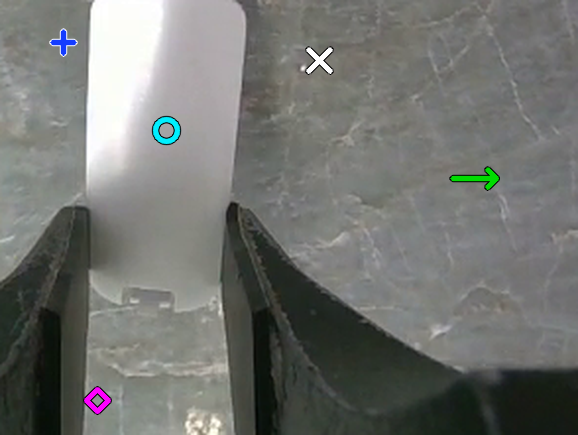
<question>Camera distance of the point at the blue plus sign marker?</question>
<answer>16.3 centimeters</answer>
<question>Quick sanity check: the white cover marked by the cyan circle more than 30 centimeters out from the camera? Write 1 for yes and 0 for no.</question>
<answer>0</answer>
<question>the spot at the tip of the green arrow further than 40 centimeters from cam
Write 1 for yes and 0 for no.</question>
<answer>0</answer>
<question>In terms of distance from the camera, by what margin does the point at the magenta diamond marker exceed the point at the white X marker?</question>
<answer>3.2 centimeters</answer>
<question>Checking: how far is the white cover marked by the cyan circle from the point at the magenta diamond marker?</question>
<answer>9.6 centimeters</answer>
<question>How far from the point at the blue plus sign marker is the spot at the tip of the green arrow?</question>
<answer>10.7 centimeters</answer>
